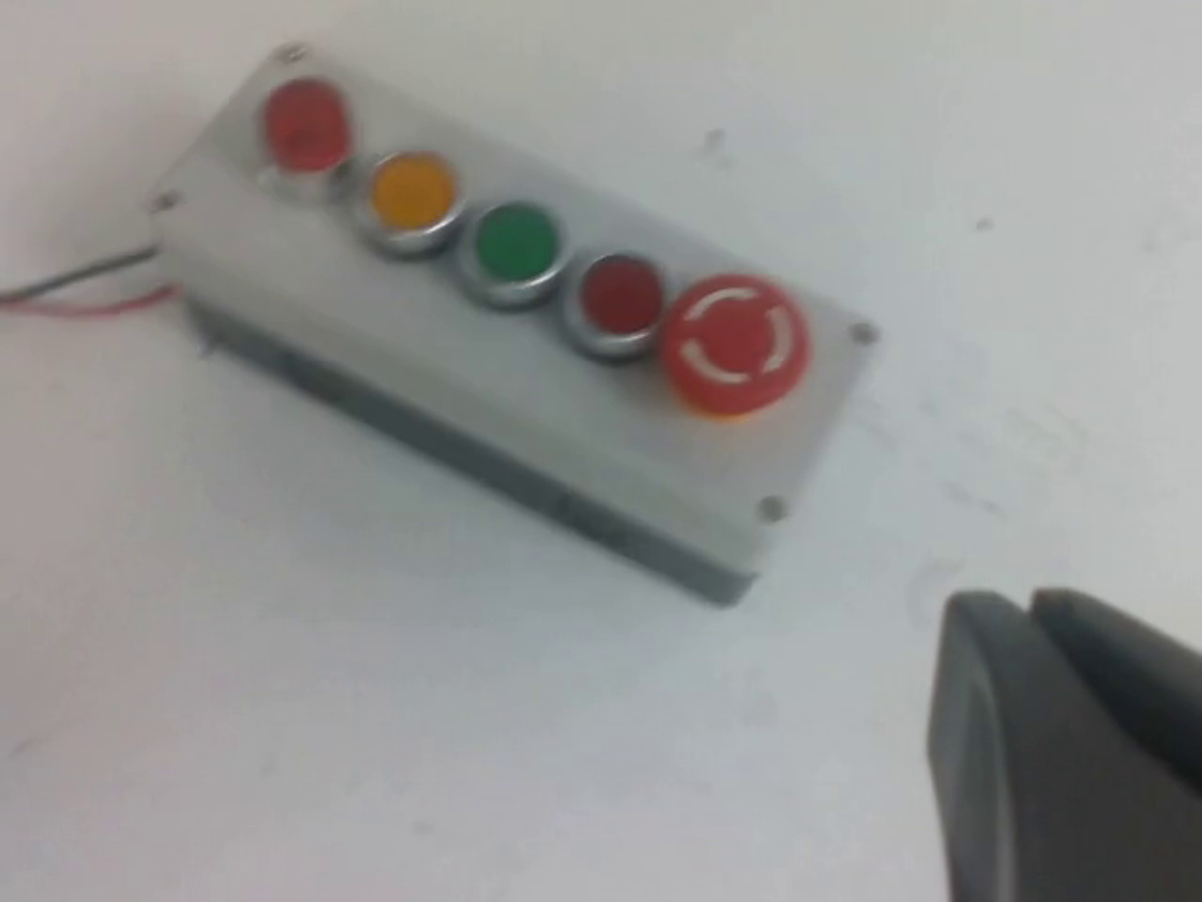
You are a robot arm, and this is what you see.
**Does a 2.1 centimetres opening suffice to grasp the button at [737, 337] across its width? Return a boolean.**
False

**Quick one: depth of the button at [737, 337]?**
0.304 metres.

